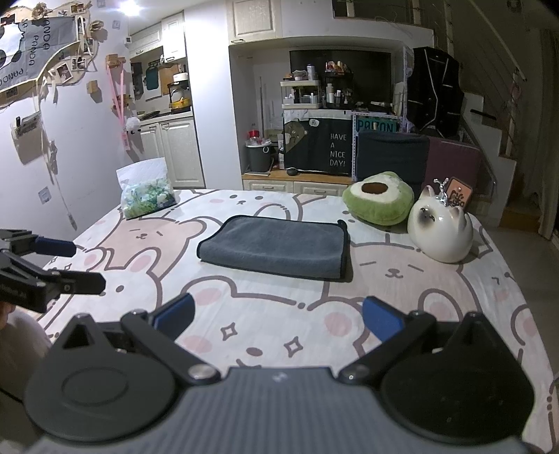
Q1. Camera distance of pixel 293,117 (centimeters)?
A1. 211.3 cm

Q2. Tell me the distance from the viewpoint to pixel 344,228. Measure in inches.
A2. 23.3 in

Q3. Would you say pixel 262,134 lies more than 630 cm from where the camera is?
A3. Nope

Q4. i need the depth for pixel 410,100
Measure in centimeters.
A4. 160.9 cm

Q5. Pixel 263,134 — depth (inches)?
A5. 101.4 in

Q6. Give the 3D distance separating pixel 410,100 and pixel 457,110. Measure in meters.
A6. 0.403 m

